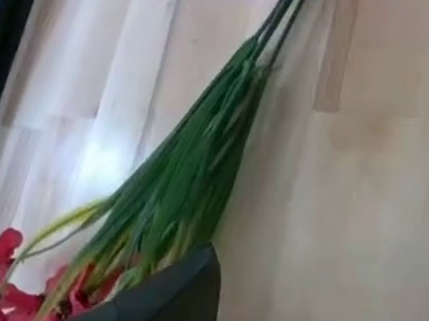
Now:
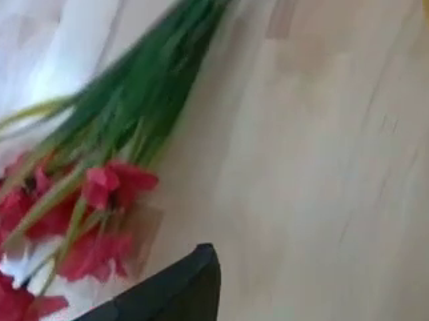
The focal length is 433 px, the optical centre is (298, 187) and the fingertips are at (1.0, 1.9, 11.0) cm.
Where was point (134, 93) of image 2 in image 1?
[172, 191]
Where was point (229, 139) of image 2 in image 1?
[284, 232]
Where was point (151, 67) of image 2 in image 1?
[188, 159]
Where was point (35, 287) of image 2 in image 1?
out of view
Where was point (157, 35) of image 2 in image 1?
[193, 124]
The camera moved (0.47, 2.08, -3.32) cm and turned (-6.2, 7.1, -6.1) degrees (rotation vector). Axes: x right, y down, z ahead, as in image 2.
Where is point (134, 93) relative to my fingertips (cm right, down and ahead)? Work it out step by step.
In image 1: (172, 191)
Lens distortion: small
Without the rotation = (172, 191) rotated by (6.2, -7.1, 6.1) degrees = (113, 126)
Shift in y = 126 - 93 = 33 px
Pixels from centre = 126 - 187 = -61 px
Depth = (focal length * move down - pixels from centre * move ahead) / shift = (433 * 2.08 - (-61) * (-3.32)) / 33 = (900.64 - 202.52) / 33 = 698.12 / 33 = 21.2 cm
Right of the camera = (x - centre x) * depth / focal length = (134 - 298) * 21.2 / 433 = -8.0 cm
Down from the camera = (y - centre y) * depth / focal length = (93 - 187) * 21.2 / 433 = -4.6 cm
From the fingertips = (right, down, depth) - fingertips = (-8.0, -4.6, 21.2) - (1.0, 1.9, 11.0) = (-9.0, -6.5, 10.2) cm
Would closing now pinch that exact spot? no
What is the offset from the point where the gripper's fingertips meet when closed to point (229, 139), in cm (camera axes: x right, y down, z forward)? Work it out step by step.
In image 1: (284, 232)
Lens distortion: small
Without the rotation = (284, 232) rotated by (6.2, -7.1, 6.1) degrees = (228, 181)
Shift in y = 181 - 139 = 42 px
Pixels from centre = 181 - 187 = -6 px
Depth = (focal length * move down - pixels from centre * move ahead) / shift = (433 * 2.08 - (-6) * (-3.32)) / 42 = (900.64 - 19.92) / 42 = 880.72 / 42 = 21.0 cm
Right of the camera = (x - centre x) * depth / focal length = (229 - 298) * 21.0 / 433 = -3.3 cm
Down from the camera = (y - centre y) * depth / focal length = (139 - 187) * 21.0 / 433 = -2.3 cm
From the fingertips = (right, down, depth) - fingertips = (-3.3, -2.3, 21.0) - (1.0, 1.9, 11.0) = (-4.3, -4.2, 10.0) cm
Would closing now pinch that exact spot? no
